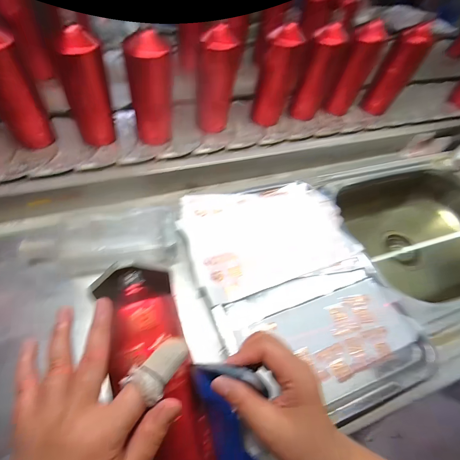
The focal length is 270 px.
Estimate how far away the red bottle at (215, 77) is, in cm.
54.0
